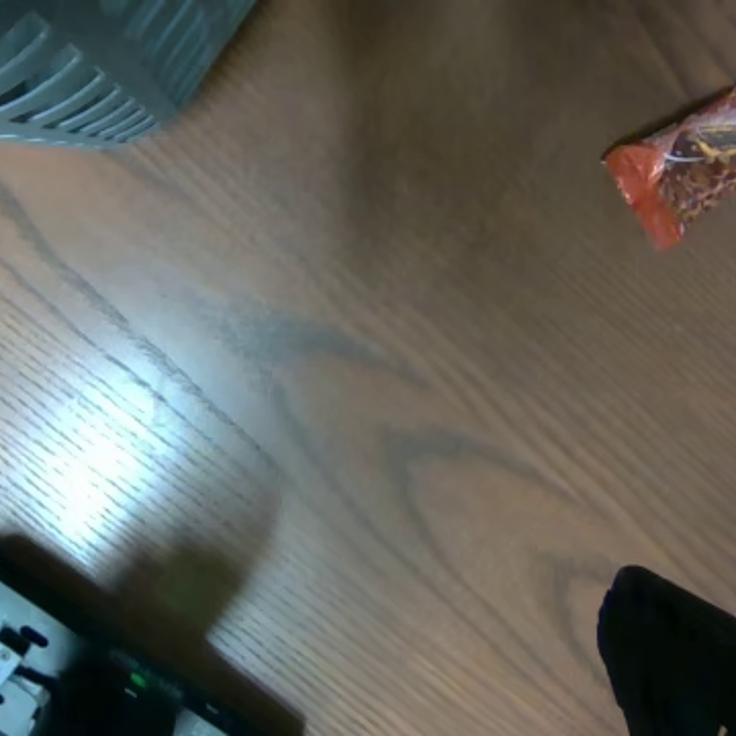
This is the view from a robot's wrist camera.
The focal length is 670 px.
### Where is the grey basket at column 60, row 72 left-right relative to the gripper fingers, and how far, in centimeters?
4.7 cm to the left.

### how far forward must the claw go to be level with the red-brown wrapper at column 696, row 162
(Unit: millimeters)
Roughly 245 mm.

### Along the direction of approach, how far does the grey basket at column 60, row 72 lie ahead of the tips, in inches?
Roughly 3.4 in.

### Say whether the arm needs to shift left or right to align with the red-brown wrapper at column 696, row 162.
Right.

